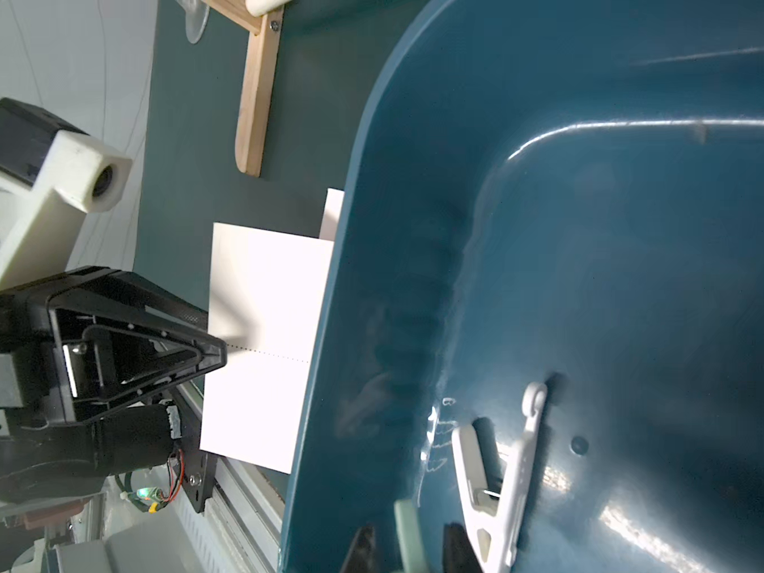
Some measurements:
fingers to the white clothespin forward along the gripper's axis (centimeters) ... 4.4
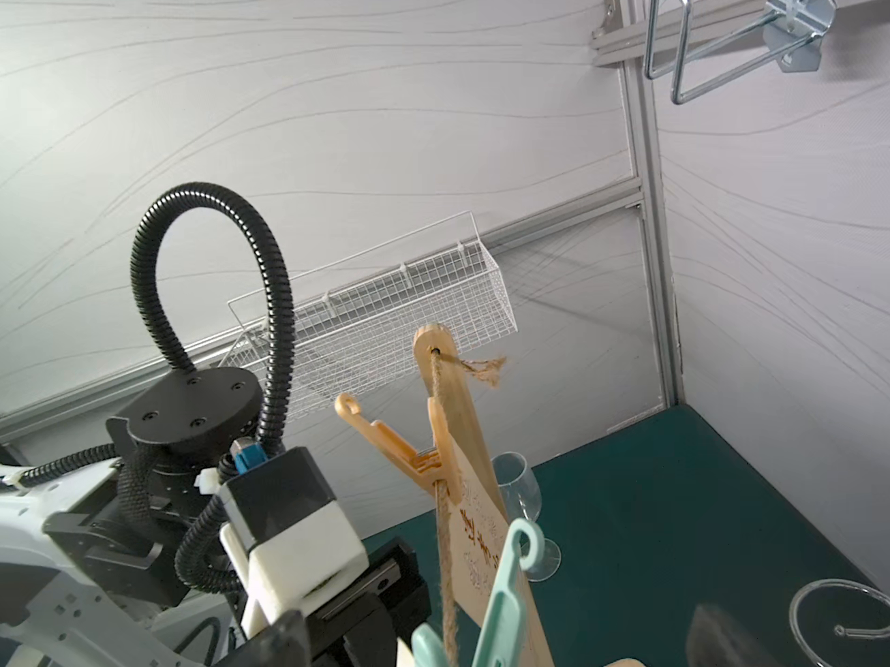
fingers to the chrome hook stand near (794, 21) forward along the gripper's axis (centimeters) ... 32.7
